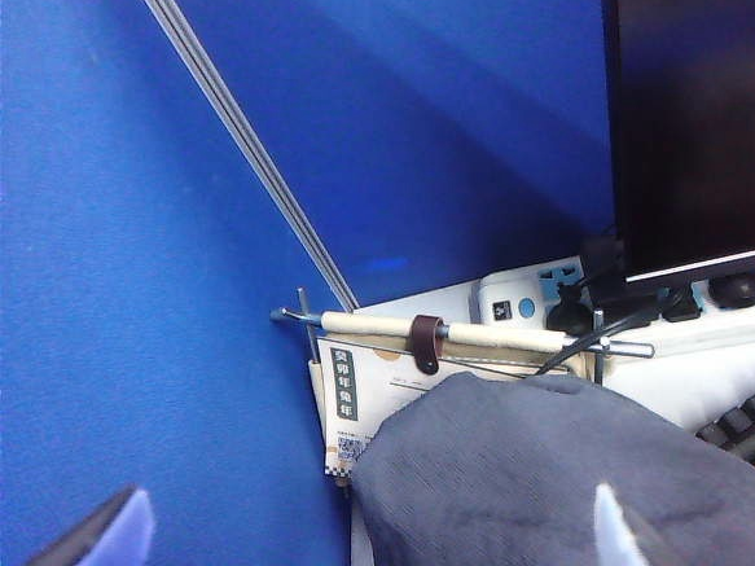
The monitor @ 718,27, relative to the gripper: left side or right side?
right
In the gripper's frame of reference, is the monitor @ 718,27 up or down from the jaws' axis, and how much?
1.8 in up
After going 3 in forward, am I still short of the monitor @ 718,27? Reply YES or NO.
YES
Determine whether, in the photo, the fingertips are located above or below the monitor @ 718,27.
below
